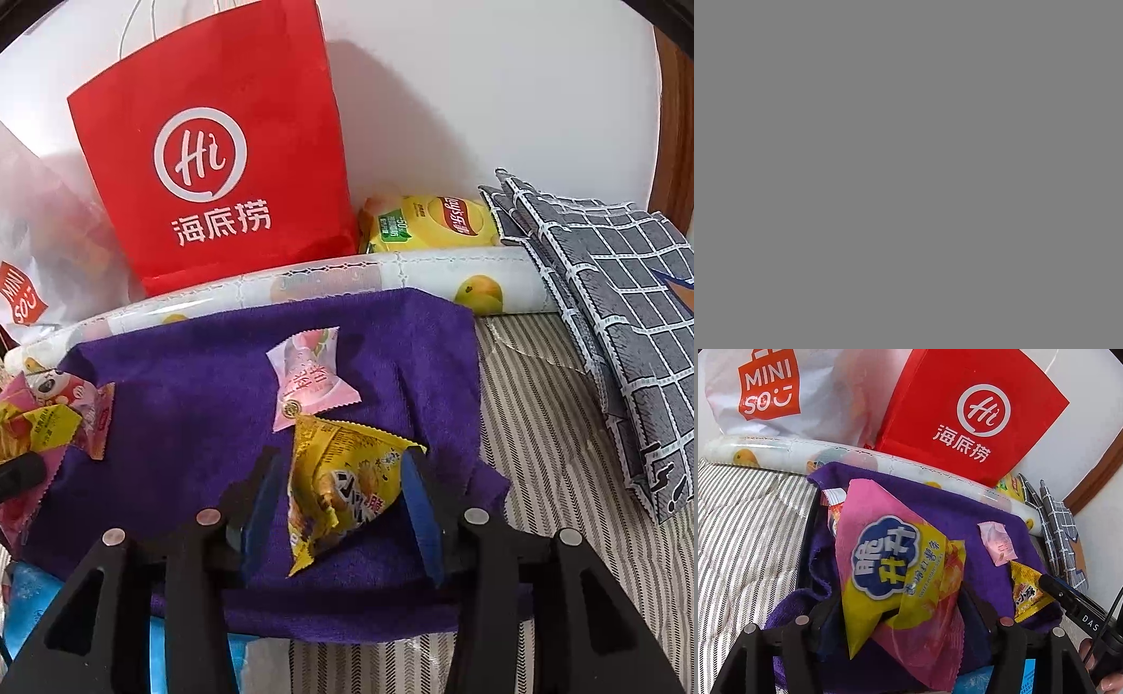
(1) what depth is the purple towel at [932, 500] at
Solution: Approx. 25.2 centimeters.
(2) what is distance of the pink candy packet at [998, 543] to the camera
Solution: Approx. 25.7 centimeters.
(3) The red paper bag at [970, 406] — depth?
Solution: Approx. 22.2 centimeters.
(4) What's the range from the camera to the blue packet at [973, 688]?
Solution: Approx. 7.9 centimeters.
